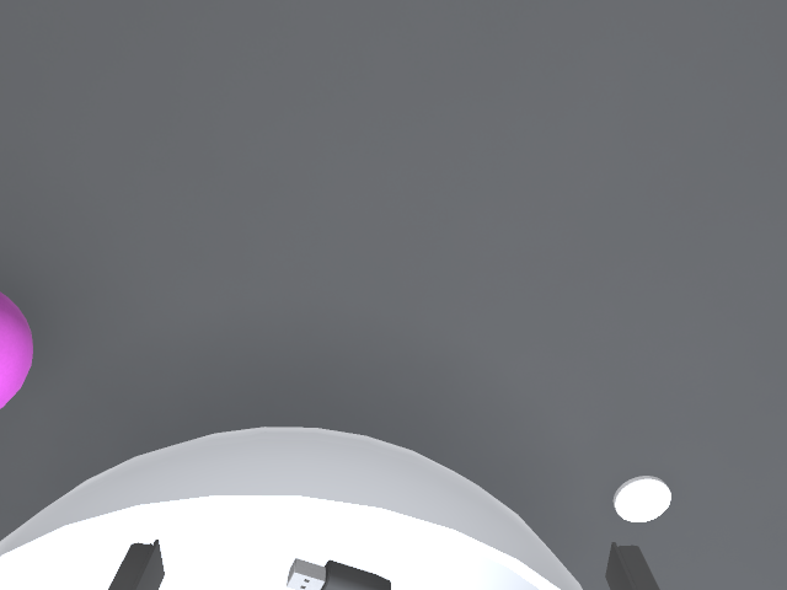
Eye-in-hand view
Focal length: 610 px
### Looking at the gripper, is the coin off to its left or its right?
Right

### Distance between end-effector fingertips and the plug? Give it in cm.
9.8 centimeters

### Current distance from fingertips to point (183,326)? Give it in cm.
9.9 centimeters

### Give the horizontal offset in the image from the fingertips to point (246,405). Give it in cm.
Left by 4.7 centimeters

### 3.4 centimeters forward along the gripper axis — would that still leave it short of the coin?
Yes

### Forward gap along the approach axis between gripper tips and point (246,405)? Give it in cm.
7.3 centimeters

